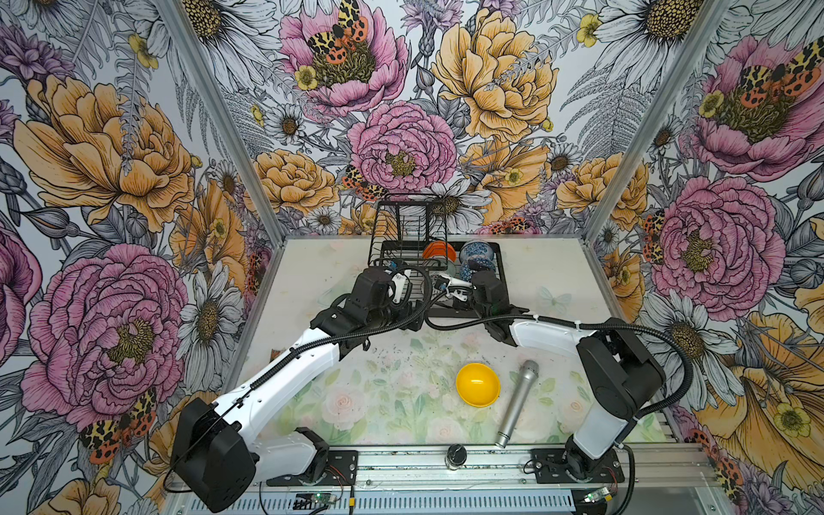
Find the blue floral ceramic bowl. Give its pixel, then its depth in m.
(475, 247), 1.131 m
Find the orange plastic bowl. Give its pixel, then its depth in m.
(449, 250), 1.088 m
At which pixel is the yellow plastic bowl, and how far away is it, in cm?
(477, 385), 86.5 cm
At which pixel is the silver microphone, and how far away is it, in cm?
(529, 370), 86.5 cm
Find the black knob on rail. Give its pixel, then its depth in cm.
(456, 454), 68.5 cm
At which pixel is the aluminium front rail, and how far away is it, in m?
(426, 481), 0.746 m
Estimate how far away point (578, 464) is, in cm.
65.6
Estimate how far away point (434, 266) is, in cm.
83.0
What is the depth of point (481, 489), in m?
0.736
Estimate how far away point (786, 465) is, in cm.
60.6
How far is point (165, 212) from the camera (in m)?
0.719
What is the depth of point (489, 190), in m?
1.129
